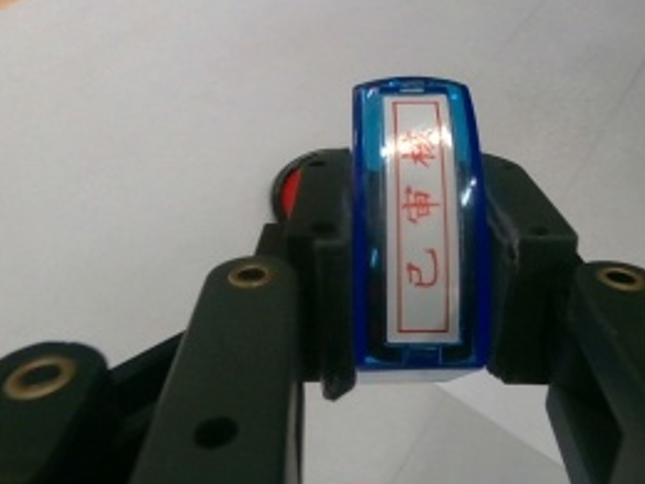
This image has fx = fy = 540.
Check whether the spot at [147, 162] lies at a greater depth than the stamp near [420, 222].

Yes

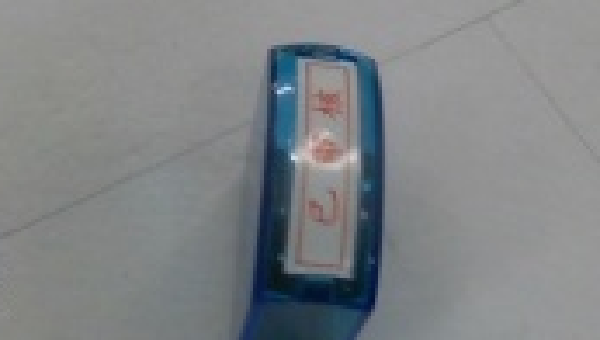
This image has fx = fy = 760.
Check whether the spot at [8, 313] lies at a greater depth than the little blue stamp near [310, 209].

Yes

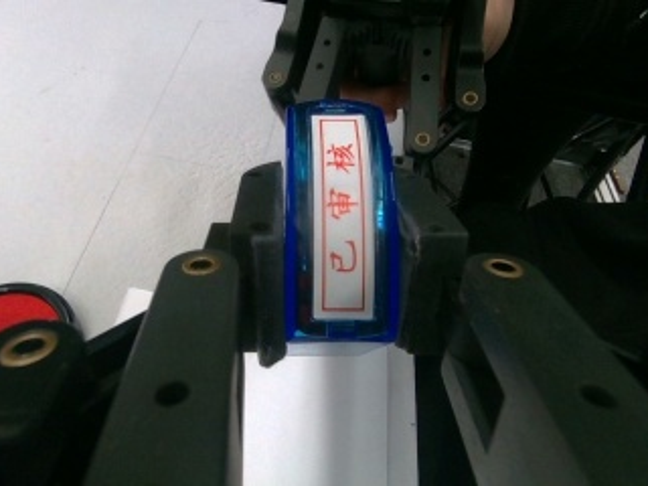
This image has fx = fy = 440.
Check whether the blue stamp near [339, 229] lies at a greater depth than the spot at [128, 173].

No

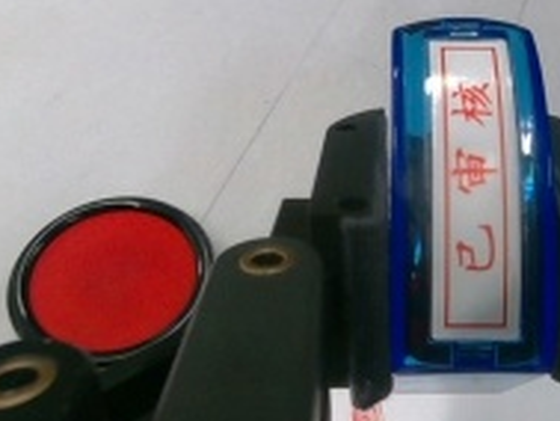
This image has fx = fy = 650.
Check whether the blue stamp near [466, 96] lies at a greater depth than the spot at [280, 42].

No

